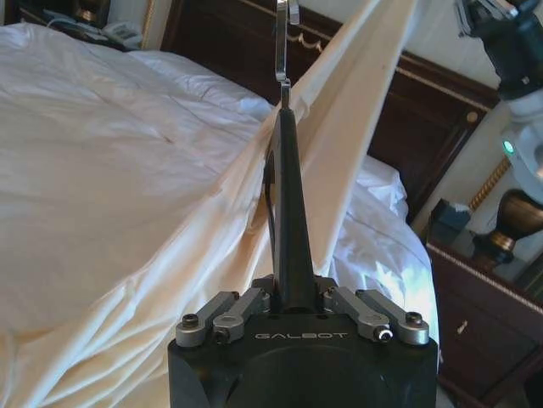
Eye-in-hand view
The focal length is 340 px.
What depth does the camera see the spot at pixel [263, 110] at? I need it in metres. about 1.870 m
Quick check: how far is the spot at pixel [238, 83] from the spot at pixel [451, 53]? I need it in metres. about 1.166 m
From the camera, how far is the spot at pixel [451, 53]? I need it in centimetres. about 159.5 cm
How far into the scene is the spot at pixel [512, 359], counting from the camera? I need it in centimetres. about 130.9 cm
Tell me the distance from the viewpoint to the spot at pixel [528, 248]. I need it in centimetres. about 163.7 cm
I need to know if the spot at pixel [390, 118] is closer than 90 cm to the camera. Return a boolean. false
